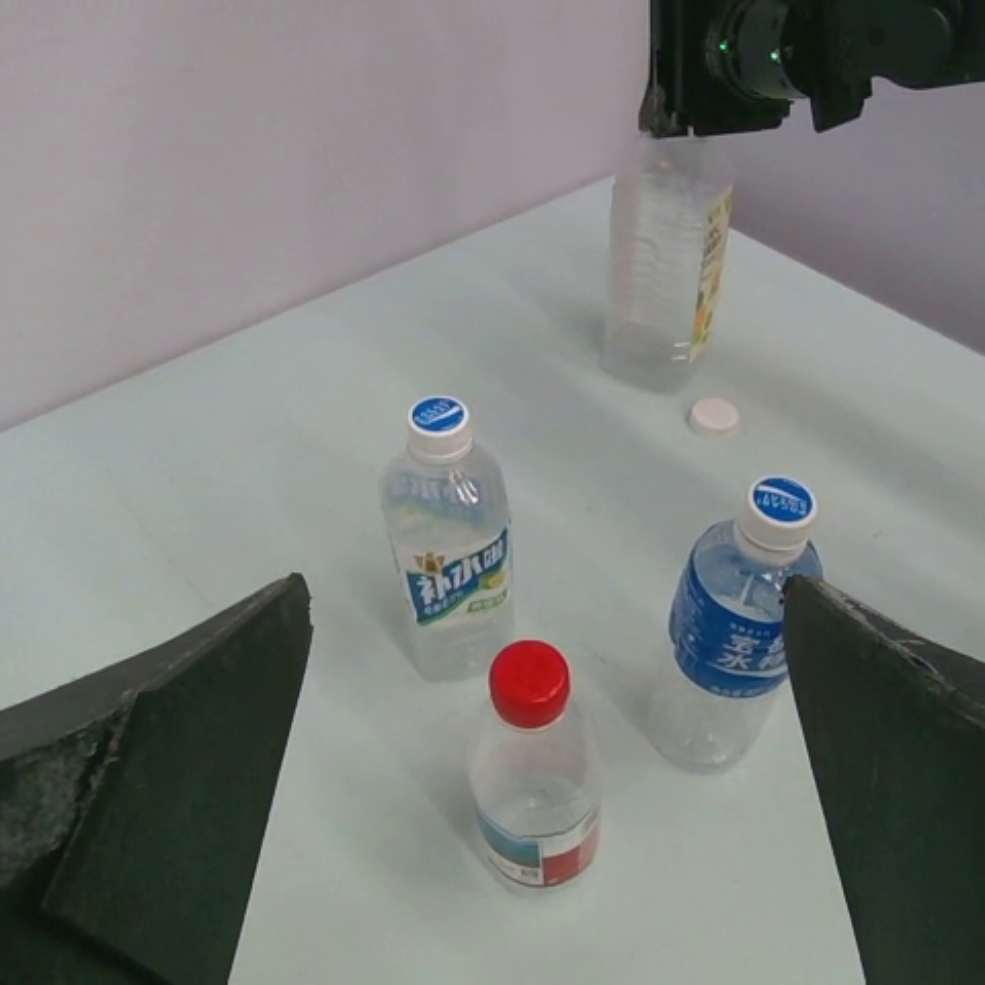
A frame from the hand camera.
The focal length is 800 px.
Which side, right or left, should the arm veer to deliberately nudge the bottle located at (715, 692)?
right

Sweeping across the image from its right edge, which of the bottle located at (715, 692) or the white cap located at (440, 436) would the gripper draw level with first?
the bottle

